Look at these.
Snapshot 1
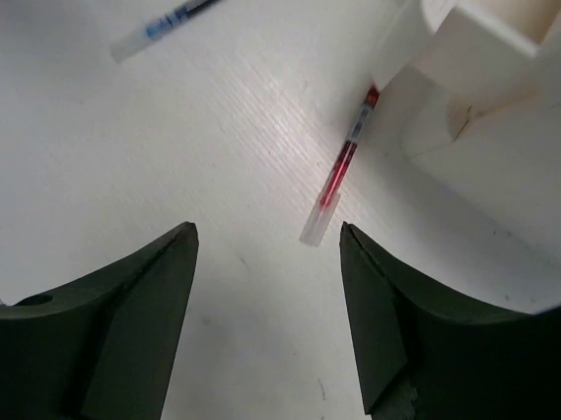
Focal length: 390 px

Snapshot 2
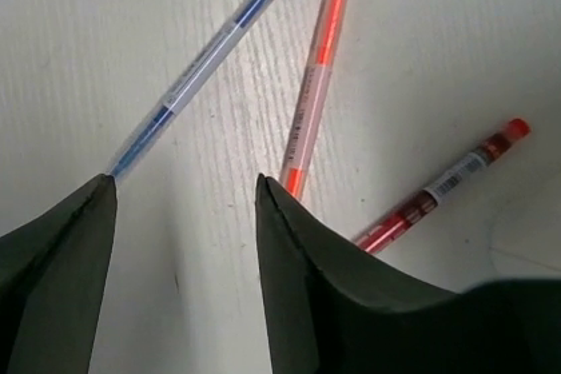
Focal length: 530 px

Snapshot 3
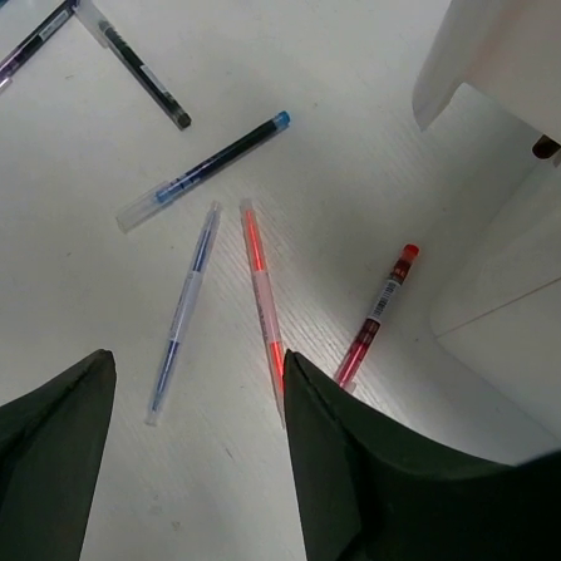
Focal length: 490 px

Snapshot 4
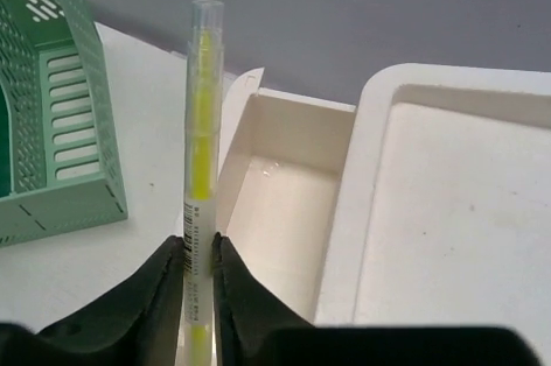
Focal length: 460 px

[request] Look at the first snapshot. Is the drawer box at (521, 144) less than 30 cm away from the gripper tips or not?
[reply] yes
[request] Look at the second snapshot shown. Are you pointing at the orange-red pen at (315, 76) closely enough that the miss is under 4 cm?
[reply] no
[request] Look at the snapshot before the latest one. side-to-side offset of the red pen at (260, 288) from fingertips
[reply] Just about 3.2 cm to the right.
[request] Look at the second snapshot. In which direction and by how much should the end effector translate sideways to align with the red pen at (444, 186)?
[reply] Looks like 11.5 cm to the right.
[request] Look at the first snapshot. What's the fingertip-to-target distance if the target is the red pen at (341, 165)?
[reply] Around 15.6 cm, I'd say.
